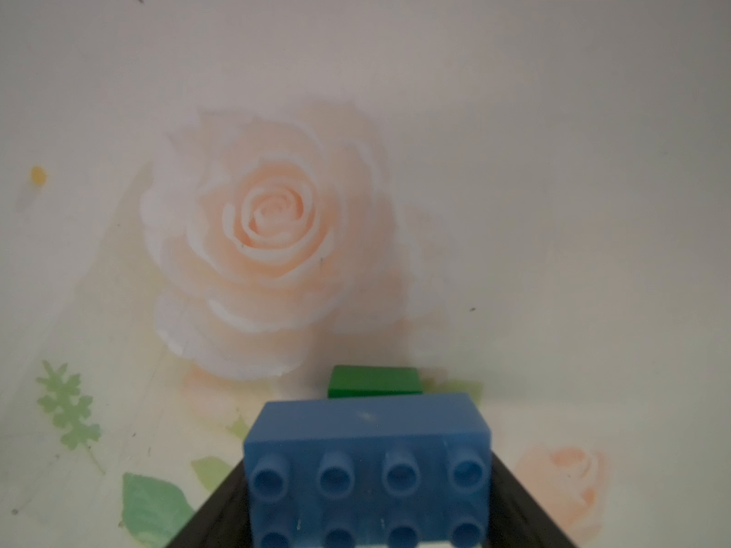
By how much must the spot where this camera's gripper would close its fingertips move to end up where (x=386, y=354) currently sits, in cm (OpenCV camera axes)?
(0.6, -2.5, 2.6)

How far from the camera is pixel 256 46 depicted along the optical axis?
0.111m

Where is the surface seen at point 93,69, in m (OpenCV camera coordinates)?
(-0.097, -0.068, 0.114)

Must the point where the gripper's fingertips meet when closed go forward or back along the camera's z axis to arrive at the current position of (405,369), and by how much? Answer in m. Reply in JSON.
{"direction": "forward", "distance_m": 0.025}

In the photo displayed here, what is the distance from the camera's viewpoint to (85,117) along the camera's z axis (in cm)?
11.5

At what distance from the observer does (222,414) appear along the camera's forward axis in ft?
0.406

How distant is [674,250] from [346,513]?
141 millimetres

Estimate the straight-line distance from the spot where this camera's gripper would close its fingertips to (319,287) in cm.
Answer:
5.8

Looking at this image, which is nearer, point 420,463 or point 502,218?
point 420,463

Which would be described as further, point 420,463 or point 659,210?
point 659,210

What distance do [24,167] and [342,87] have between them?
12.2 cm

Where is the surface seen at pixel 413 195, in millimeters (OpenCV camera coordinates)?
(18, -26, 114)

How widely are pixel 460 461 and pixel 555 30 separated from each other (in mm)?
133

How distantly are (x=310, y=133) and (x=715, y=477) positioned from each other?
0.669 ft

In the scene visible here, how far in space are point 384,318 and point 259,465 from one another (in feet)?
0.200

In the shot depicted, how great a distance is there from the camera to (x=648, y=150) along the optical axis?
4.33 inches

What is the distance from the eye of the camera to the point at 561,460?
0.121 metres

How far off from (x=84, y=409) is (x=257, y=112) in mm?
132

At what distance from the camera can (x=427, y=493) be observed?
79 millimetres

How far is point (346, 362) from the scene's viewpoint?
0.120m

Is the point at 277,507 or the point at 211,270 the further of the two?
the point at 211,270

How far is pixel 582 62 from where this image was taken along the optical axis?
10.8 centimetres

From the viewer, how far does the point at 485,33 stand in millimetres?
109

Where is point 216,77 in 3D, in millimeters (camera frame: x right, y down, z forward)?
(-53, -65, 113)

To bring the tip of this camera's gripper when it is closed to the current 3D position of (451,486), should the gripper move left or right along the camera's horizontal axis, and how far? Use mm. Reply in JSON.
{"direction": "right", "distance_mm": 21}
